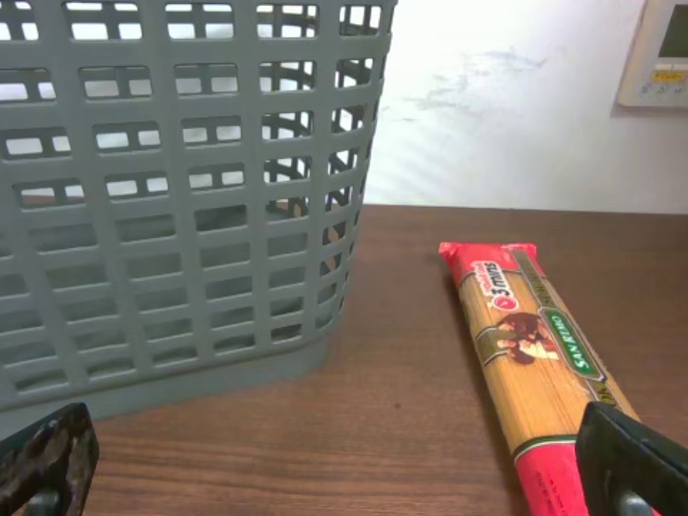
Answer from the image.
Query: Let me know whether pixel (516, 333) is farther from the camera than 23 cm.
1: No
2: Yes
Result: 2
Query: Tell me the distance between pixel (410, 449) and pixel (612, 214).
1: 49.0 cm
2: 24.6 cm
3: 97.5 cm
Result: 1
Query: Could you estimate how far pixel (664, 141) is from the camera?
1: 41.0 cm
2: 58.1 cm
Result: 2
